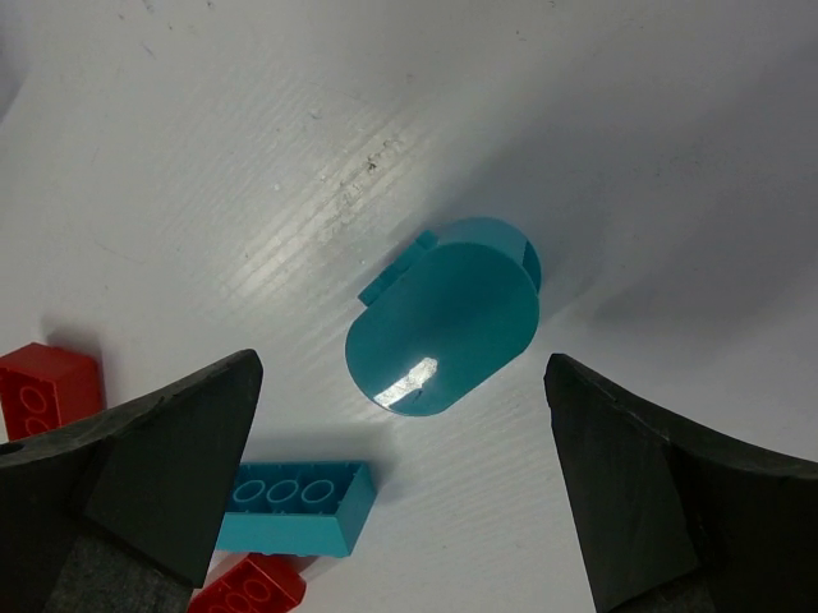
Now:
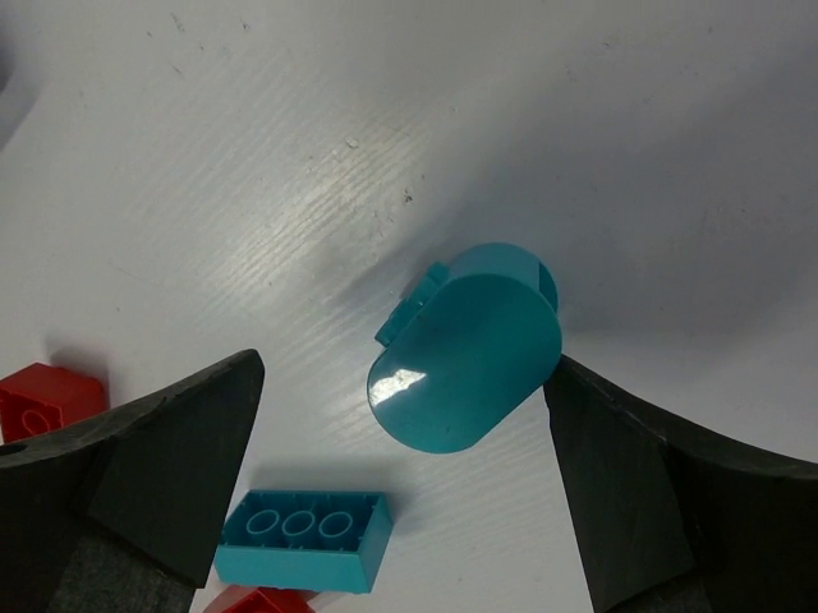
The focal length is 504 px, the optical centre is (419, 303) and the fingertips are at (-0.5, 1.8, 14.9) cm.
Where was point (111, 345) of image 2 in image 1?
[103, 323]
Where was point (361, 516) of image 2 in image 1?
[342, 483]
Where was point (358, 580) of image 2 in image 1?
[338, 543]
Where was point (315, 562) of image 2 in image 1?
[296, 525]
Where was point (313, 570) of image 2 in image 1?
[295, 533]
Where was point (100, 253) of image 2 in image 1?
[87, 234]
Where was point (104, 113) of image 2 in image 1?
[83, 95]
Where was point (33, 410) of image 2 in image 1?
[30, 386]
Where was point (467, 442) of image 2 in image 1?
[444, 406]
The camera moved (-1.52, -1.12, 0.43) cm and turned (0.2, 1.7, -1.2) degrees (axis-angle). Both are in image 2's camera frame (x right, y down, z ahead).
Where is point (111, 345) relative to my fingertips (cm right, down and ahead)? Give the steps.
Match in image 1: (103, 323)
Lens distortion: small
With the camera's turn undone = (103, 323) rotated by (-0.2, -1.7, 1.2) degrees = (81, 318)
Disparity in x = 81 − 111 = -30 px
Pixels from centre = 81 − 419 = -338 px
Depth = (focal length × move right − pixels from centre × move ahead) / disparity = (504 × (-1.52) − (-338) × 0.43) / (-30) = (-766.08 − (-145.34)) / (-30) = -620.74 / (-30) = 20.7 cm
Right of the camera ≈ -12.8 cm
Down from the camera ≈ 1.7 cm
Offset = (right, down, depth) − fingertips = (-12.8, 1.7, 20.7) − (-0.5, 1.8, 14.9) = (-12.3, -0.1, 5.8) cm
Between the fingers? no
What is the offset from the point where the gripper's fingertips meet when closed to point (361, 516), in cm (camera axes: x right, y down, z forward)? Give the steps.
Match in image 1: (342, 483)
Lens distortion: small
With the camera's turn undone = (342, 483) rotated by (-0.2, -1.7, 1.2) degrees = (323, 484)
Disparity in x = 323 − 361 = -38 px
Pixels from centre = 323 − 419 = -96 px
Depth = (focal length × move right − pixels from centre × move ahead) / disparity = (504 × (-1.52) − (-96) × 0.43) / (-38) = (-766.08 − (-41.28)) / (-38) = -724.8 / (-38) = 19.1 cm
Right of the camera = (x − centre x) × depth / focal length = (361 − 419) × 19.1 / 504 = -2.2 cm
Down from the camera = (y − centre y) × depth / focal length = (516 − 303) × 19.1 / 504 = 8.1 cm
Offset = (right, down, depth) − fingertips = (-2.2, 8.1, 19.1) − (-0.5, 1.8, 14.9) = (-1.7, 6.3, 4.2) cm
Between the fingers? no
